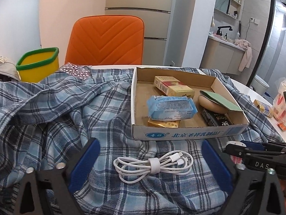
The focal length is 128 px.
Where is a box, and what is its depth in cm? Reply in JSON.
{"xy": [187, 134], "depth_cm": 19.7}
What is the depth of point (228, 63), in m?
1.368
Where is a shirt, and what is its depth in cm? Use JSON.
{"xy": [57, 109], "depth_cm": 17.5}
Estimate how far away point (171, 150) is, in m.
0.188
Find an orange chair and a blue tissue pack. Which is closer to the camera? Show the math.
Orange chair: at (106, 41), depth ≈ 44.4 cm
Blue tissue pack: at (171, 107), depth ≈ 20.5 cm
Depths: 20.5 < 44.4
Answer: blue tissue pack
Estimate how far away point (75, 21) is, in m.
1.045
